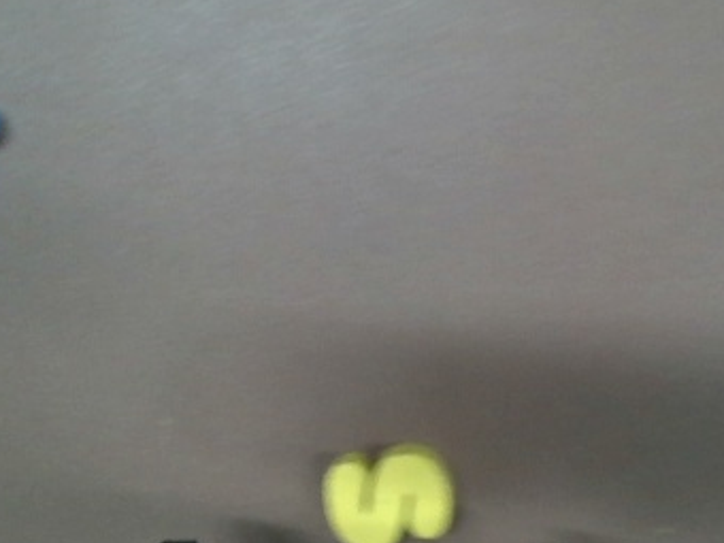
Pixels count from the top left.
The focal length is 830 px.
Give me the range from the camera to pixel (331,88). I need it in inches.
6.8 inches from the camera.
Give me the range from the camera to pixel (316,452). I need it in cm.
Depth: 17.8 centimetres.
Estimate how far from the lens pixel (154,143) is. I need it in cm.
17.8 centimetres from the camera.
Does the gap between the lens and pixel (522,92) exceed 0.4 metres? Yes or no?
no
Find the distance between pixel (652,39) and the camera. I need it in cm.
Approximately 16.3 centimetres.
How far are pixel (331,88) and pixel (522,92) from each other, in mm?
They're about 39 millimetres apart.
